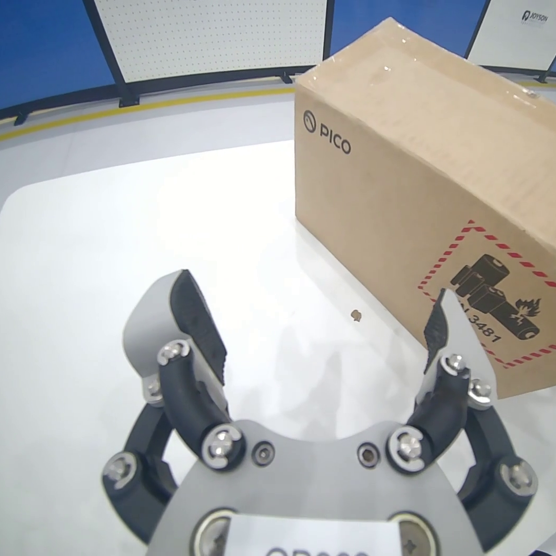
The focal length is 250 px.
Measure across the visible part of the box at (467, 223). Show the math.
Physical size ~ 22.5 cm
Edges: (411, 332), (535, 94)
Size in pixels = sqrt((535 - 411)**2 + (332 - 94)**2) = 268 px
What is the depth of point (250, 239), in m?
0.323
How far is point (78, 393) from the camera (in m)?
0.216
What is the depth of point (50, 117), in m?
1.537
